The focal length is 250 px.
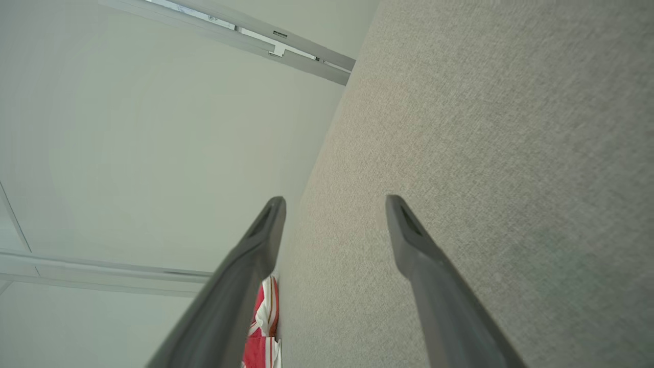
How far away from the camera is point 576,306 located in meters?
0.103

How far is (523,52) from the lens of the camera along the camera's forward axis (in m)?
0.136

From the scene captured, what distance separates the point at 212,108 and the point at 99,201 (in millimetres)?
553

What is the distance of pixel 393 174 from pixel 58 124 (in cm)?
96.9

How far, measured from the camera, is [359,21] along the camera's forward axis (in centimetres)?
65.3

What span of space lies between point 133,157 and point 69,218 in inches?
15.82

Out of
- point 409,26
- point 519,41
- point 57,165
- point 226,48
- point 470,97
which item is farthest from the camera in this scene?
point 57,165

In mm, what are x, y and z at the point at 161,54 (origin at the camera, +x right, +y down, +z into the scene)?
(-425, -331, 635)

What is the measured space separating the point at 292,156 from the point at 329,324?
2.090ft

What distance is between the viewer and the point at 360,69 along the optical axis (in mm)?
366

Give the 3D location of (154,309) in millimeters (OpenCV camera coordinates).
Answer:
(-712, 530, 1018)

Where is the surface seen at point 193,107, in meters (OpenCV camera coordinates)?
(-0.385, -0.219, 0.723)

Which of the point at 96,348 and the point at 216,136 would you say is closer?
the point at 216,136

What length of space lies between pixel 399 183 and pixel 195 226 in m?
0.974

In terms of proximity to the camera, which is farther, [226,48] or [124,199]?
[124,199]

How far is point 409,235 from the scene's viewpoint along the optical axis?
0.085m

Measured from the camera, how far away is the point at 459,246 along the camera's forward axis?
0.155 m

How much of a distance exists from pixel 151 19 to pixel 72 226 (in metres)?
0.828

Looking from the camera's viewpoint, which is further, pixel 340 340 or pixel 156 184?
pixel 156 184

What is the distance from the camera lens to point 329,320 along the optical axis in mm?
296

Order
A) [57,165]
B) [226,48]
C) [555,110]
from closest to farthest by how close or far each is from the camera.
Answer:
[555,110], [226,48], [57,165]

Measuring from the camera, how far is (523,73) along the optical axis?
0.135 meters

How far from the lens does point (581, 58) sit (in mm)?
110
